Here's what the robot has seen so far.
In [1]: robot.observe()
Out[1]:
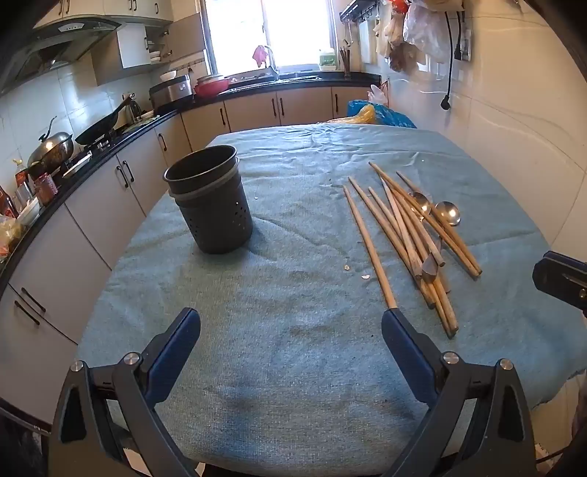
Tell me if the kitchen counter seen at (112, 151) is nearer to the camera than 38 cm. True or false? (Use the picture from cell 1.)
False
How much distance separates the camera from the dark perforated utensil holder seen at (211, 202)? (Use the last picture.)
20.3 cm
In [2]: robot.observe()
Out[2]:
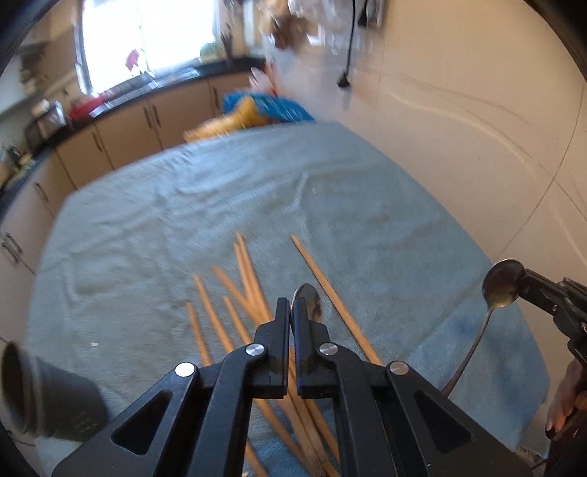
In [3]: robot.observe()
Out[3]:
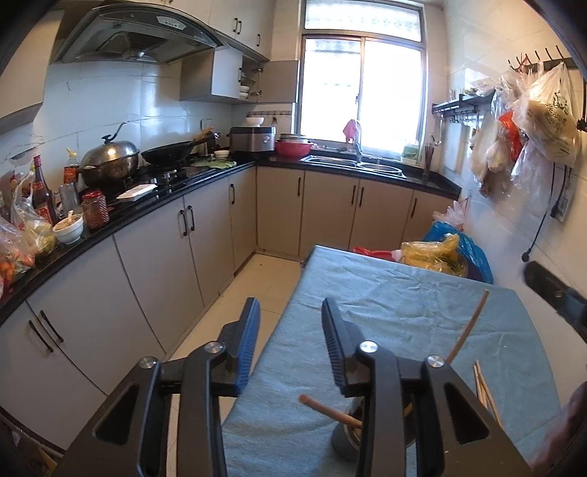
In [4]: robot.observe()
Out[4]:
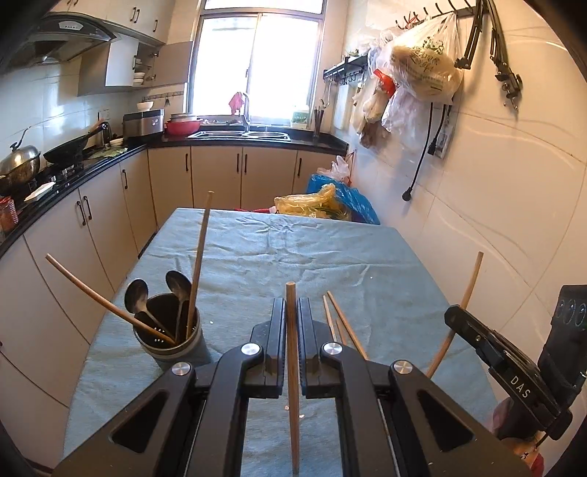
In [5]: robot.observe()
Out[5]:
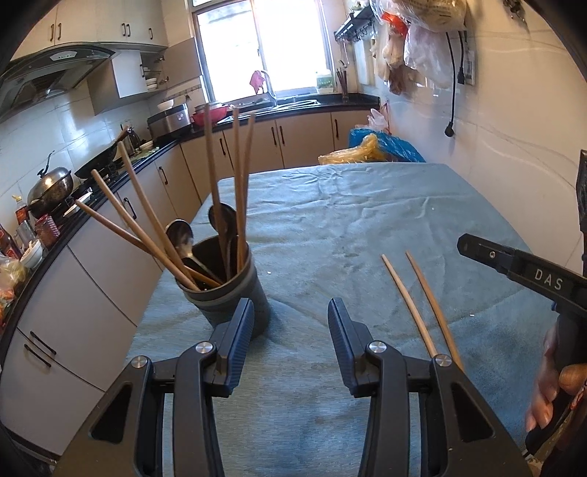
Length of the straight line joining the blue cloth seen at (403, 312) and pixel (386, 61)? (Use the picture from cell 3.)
208.1 cm
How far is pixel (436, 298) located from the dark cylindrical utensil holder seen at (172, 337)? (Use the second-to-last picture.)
53.1 cm
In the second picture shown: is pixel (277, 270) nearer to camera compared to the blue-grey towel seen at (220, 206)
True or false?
True
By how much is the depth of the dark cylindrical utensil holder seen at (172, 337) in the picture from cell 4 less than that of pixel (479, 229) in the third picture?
64.9 cm
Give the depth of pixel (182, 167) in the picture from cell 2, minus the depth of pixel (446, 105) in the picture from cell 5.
-18.7 cm
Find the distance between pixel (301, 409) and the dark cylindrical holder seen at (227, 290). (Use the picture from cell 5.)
13.6 cm
